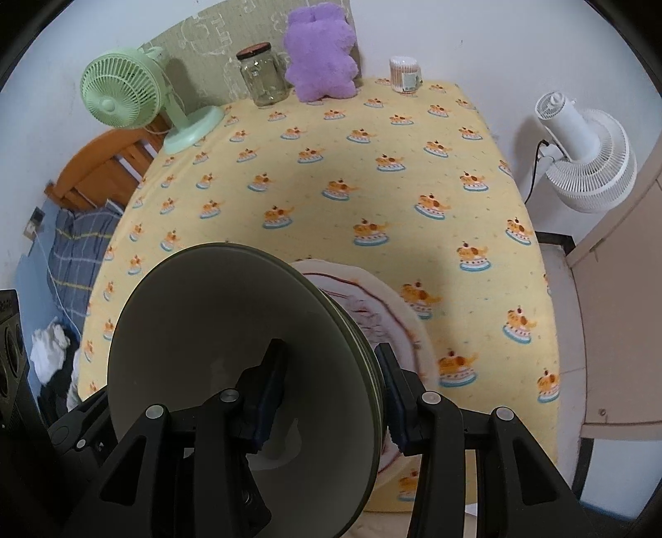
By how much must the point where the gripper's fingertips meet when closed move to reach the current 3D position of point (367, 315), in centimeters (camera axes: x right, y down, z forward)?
(2.8, -1.3, 6.0)

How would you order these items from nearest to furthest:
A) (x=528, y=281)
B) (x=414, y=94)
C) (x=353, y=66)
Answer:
(x=528, y=281) < (x=353, y=66) < (x=414, y=94)

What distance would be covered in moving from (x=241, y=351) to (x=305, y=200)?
0.753ft

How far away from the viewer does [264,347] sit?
0.12 meters

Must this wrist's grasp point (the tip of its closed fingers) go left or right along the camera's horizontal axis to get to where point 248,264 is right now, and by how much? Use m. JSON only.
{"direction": "left", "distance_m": 0.031}

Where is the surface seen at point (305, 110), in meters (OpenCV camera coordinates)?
(-0.043, -0.323, 0.396)

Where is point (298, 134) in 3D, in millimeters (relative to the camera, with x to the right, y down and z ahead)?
(-50, -246, 367)

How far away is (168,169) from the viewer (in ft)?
1.36

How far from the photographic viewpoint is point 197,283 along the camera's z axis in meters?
0.10

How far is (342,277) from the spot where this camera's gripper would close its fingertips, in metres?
0.09

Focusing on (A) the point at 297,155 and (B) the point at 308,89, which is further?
(B) the point at 308,89

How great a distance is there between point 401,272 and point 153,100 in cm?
51.7

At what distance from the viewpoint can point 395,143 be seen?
0.32 m

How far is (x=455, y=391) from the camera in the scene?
0.19 m

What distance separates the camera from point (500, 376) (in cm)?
18.9

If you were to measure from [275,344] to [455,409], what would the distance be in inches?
3.01

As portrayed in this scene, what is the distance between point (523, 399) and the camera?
0.17 meters

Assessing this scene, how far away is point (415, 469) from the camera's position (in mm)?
172

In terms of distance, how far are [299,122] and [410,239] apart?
0.30m

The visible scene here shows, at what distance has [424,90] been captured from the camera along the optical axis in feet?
1.24

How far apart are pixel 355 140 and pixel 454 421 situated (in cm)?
37.4

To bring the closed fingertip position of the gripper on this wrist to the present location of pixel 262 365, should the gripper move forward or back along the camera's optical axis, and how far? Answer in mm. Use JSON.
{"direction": "back", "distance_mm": 36}

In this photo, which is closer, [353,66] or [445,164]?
[445,164]

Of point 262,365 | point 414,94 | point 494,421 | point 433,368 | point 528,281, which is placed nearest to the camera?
point 494,421

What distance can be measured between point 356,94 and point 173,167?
0.40 m

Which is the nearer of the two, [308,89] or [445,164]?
[445,164]

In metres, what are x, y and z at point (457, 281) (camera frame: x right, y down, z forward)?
(0.129, -0.003, 0.233)
